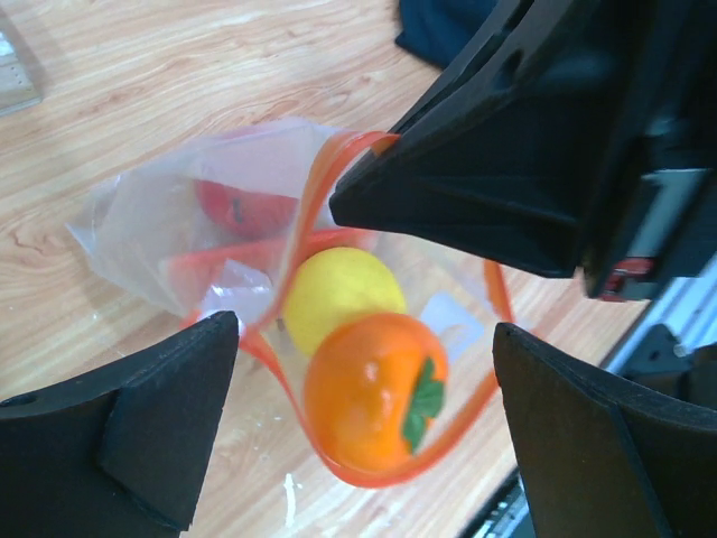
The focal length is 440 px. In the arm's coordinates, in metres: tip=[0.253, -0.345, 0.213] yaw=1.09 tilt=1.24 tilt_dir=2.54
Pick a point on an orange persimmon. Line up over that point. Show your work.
Orange persimmon: at (374, 386)
Going straight down, the gripper lands at: (280, 383)
Offset right in the picture ~ 0.023 m
Offset up in the picture ~ -0.014 m
Picture right, in the arm's axes = (cos(yaw), sin(yaw)) = (cos(1.09), sin(1.09)) = (0.462, 0.887)
Picture up, in the arm's axes = (-sin(yaw), cos(yaw)) = (-0.887, 0.462)
Move = offset right * picture right + offset up * picture up = 0.023 * (0.462, 0.887) + (-0.014) * (-0.887, 0.462) = (0.023, 0.014) m
Goal = tip + move = (0.253, -0.345) + (0.023, 0.014) = (0.276, -0.331) m
Distance to move = sqrt(0.023**2 + 0.014**2) = 0.027 m
Lined up before moving (within 0.02 m)? 0.027 >= 0.02, so no
